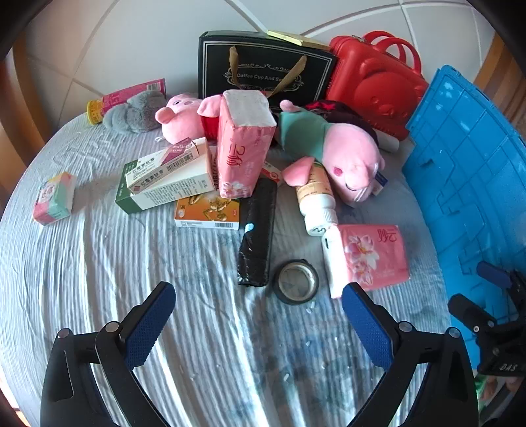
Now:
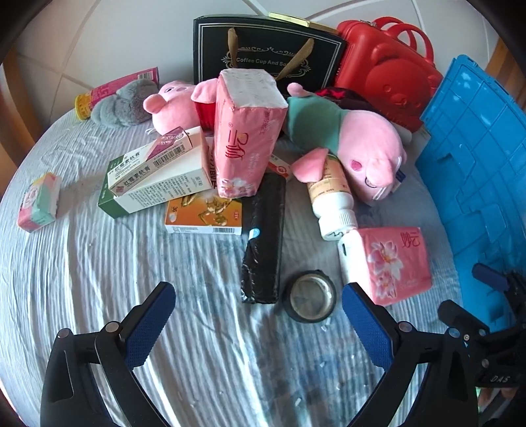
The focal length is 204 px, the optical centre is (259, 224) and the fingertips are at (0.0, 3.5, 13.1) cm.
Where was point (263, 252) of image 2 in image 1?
[256, 243]
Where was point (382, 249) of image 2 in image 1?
[359, 242]
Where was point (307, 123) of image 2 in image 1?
[296, 136]
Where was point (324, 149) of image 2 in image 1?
[310, 158]
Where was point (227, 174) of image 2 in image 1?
[228, 178]
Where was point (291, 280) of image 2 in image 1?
[280, 267]
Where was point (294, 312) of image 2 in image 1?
[282, 294]
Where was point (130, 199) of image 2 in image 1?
[144, 197]
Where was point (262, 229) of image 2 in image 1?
[255, 224]
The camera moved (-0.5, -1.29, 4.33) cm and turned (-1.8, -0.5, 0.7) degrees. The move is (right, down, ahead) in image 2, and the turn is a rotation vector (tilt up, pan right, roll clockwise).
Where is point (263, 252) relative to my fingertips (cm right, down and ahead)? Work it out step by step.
Match in image 1: (256, 243)
Lens distortion: too large to triangulate
Estimated depth ≈ 19.6 cm
Right of the camera = (x − centre x) × depth / focal length = (263 − 259) × 19.6 / 204 = 0.4 cm
Down from the camera = (y − centre y) × depth / focal length = (252 − 224) × 19.6 / 204 = 2.7 cm
Offset = (right, down, depth) − fingertips = (0.4, 2.7, 19.6) − (0.0, 3.5, 13.1) = (0.4, -0.8, 6.5) cm
If I closed now, would that point be between the fingertips? no
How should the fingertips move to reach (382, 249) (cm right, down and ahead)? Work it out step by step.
Match in image 1: (359, 242)
Lens distortion: too large to triangulate
Estimated depth ≈ 18.7 cm
Right of the camera ≈ 13.1 cm
Down from the camera ≈ 2.6 cm
Offset = (right, down, depth) − fingertips = (13.1, 2.6, 18.7) − (0.0, 3.5, 13.1) = (13.1, -0.9, 5.6) cm
If I closed now, would that point be between the fingertips? no
